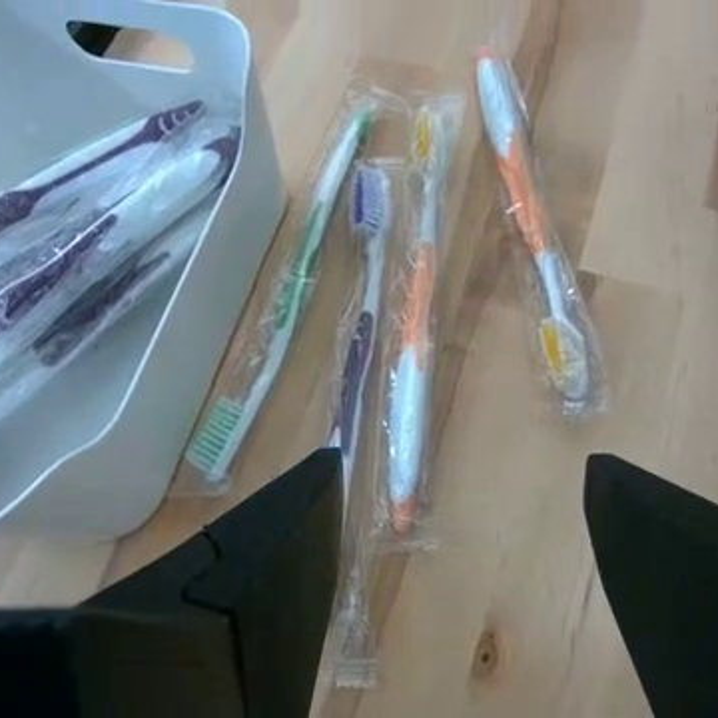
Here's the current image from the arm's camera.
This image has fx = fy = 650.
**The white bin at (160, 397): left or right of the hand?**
That's left.

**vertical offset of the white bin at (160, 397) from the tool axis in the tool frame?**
Go 31 millimetres down.

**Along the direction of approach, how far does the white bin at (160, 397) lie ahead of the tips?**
Roughly 108 millimetres.

